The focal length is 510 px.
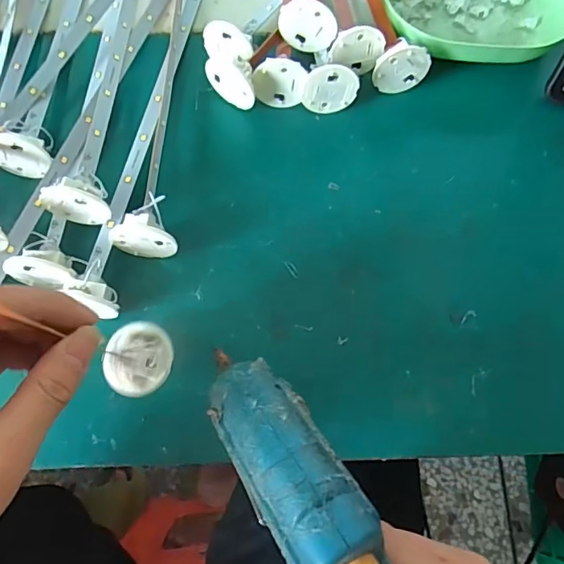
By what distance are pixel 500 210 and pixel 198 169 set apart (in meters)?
0.20

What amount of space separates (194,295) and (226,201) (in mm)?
67

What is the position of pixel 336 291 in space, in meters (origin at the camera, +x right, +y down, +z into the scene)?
(0.034, 0.006, 0.317)

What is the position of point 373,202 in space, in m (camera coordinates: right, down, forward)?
(0.061, -0.053, 0.337)

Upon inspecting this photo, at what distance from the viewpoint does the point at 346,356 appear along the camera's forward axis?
0.31 metres

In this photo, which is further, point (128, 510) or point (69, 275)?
point (128, 510)

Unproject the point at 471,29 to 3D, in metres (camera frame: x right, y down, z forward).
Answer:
(0.145, -0.193, 0.387)

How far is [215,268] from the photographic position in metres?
0.32

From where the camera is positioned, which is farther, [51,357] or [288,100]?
[288,100]

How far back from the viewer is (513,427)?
0.29 m

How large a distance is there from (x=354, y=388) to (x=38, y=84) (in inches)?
11.34

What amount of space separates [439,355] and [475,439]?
5.1cm

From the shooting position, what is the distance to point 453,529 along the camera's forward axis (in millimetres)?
948

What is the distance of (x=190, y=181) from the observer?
0.34 metres

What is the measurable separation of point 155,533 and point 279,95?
58.5cm

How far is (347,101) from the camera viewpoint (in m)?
0.35

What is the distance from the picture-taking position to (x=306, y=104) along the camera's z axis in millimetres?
351

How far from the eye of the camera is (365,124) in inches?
14.05

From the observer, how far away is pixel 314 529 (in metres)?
0.19

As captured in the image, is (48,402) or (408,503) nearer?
(48,402)

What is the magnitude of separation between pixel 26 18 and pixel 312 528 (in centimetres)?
39.1

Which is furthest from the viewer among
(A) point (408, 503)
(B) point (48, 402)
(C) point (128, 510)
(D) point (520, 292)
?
(C) point (128, 510)

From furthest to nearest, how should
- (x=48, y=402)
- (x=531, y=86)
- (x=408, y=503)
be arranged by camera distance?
1. (x=408, y=503)
2. (x=531, y=86)
3. (x=48, y=402)
